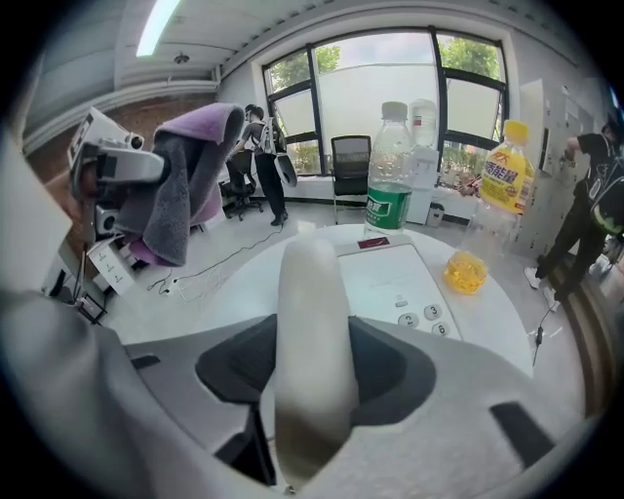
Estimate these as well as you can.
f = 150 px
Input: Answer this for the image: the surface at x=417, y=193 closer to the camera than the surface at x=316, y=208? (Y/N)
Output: Y
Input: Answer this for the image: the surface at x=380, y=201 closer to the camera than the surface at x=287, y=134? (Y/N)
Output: Y
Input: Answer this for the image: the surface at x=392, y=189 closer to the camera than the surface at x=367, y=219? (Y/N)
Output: Y
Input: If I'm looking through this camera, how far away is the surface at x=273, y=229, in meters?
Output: about 1.86m
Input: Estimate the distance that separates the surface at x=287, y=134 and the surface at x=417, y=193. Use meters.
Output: about 2.36m
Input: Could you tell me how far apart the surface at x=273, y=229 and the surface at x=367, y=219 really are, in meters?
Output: about 1.75m
